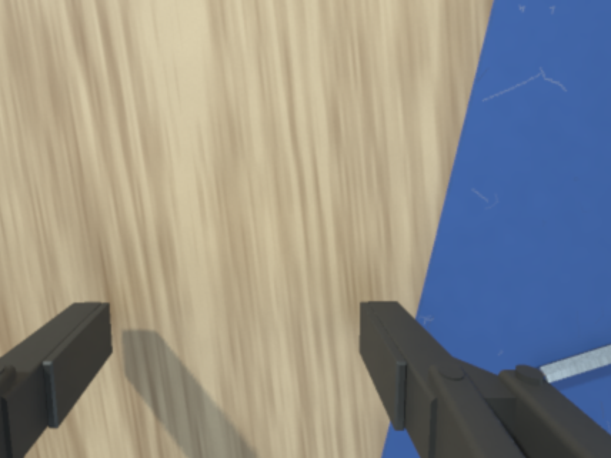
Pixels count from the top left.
The camera's distance to the surface at [247, 220] comes out to 0.121 m.
From the lens, the surface at [366, 143] is about 0.119 m away.
In the real scene, the surface at [588, 271] and the surface at [366, 143] are separated by 0.081 m, point to point.
The surface at [297, 113] and the surface at [597, 137] sit about 0.090 m from each other.
